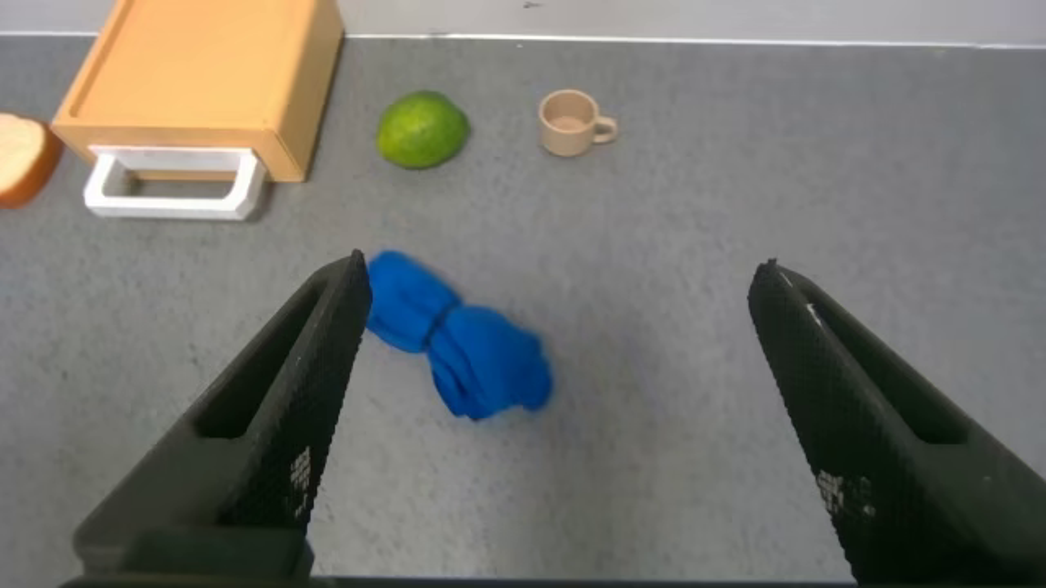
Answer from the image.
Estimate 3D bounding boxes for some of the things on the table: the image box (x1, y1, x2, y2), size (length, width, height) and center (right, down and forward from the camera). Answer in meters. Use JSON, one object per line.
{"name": "blue cloth", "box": [368, 252, 552, 420], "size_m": [0.166, 0.072, 0.051], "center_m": [-0.055, 0.038, 0.410]}
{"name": "green lime", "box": [378, 91, 471, 168], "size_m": [0.082, 0.053, 0.056], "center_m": [-0.092, -0.143, 0.493]}
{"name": "small beige cup", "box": [539, 90, 618, 157], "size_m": [0.071, 0.048, 0.040], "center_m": [0.053, -0.159, 0.506]}

